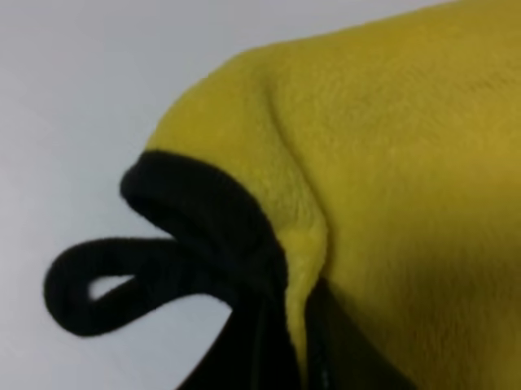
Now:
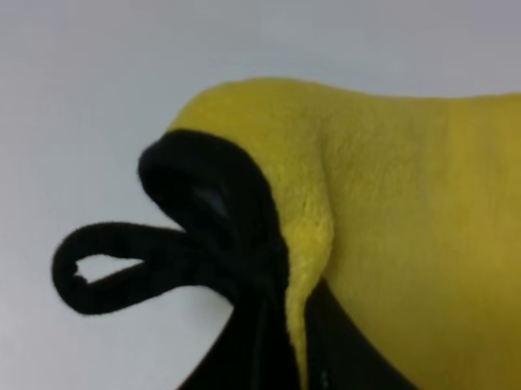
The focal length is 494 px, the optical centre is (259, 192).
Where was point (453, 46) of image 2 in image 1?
out of view
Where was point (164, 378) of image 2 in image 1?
[202, 312]
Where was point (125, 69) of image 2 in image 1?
out of view
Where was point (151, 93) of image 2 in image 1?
out of view
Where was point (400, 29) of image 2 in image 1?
out of view
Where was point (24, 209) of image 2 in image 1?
out of view
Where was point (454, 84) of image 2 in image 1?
out of view
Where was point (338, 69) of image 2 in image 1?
out of view
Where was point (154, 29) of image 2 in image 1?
out of view
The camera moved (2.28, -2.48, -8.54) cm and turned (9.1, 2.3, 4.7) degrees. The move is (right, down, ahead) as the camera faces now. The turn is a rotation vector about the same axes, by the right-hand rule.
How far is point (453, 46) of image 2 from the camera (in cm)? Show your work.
In image 1: out of view, so can't triangulate
Depth ≈ 29.5 cm
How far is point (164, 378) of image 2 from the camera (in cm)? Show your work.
In image 1: (202, 312)
Lens distortion: small
Corrected for the turn = (202, 312) rotated by (-9.1, -2.3, -4.7) degrees = (192, 405)
Parallax in x = 192 − 164 = 28 px
Pixels from centre = 192 − 259 = -67 px
Depth = (focal length × move right − pixels from centre × move ahead) ÷ parallax = (494 × 2.28 − (-67) × (-8.54)) ÷ 28 = (1126.32 − 572.18) ÷ 28 = 554.14 ÷ 28 = 19.8 cm
